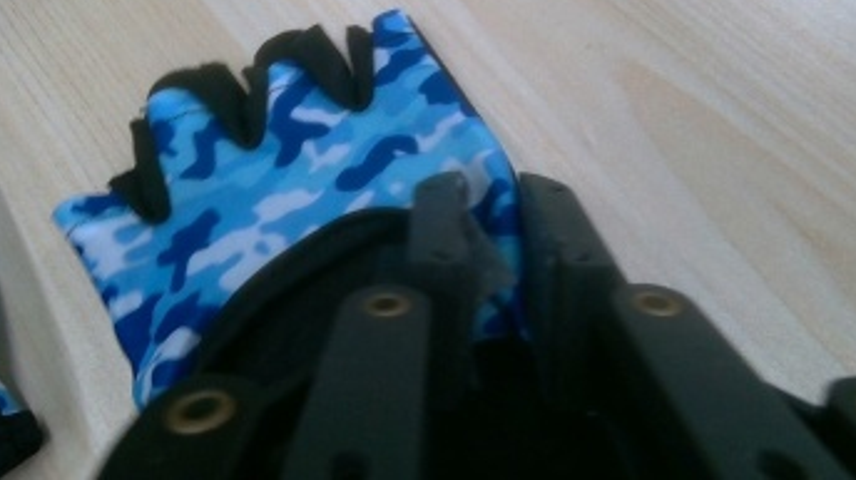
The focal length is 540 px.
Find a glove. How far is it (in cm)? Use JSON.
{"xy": [274, 157], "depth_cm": 10.5}
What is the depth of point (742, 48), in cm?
12.9
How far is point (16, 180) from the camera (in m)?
0.13
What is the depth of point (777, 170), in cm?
11.8
